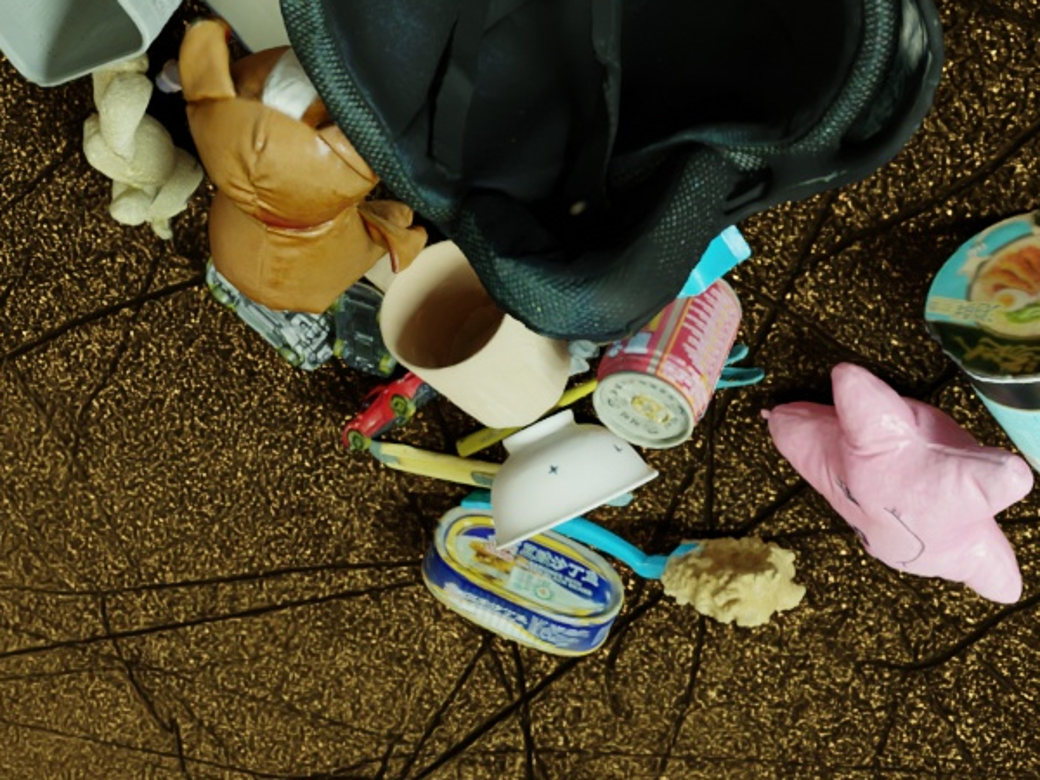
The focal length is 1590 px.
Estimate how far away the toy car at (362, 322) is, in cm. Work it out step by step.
Edge pixels: (359, 280), (377, 376)
Real size across the line of sight ≈ 6.4 cm
Size in the image = √((377 - 359)² + (376 - 280)²) = 98 px
Distance = focal length · real size / size in the image = 1590 · 6.4 / 98 = 103.8 cm
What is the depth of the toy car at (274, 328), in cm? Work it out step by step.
Edge pixels: (208, 291), (336, 348)
Real size across the line of sight ≈ 9.3 cm
Size in the image = √((336 - 208)² + (348 - 291)²) = 140 px
Distance = focal length · real size / size in the image = 1590 · 9.3 / 140 = 105.6 cm
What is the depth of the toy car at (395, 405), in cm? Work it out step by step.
Edge pixels: (345, 445), (420, 379)
Real size across the line of sight ≈ 6.8 cm
Size in the image = √((420 - 345)² + (445 - 379)²) = 100 px
Distance = focal length · real size / size in the image = 1590 · 6.8 / 100 = 108.1 cm
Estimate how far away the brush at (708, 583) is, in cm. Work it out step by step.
Edge pixels: (550, 532), (795, 560)
Real size across the line of sight ≈ 17.1 cm
Size in the image = √((795 - 550)² + (560 - 532)²) = 247 px
Distance = focal length · real size / size in the image = 1590 · 17.1 / 247 = 110.1 cm
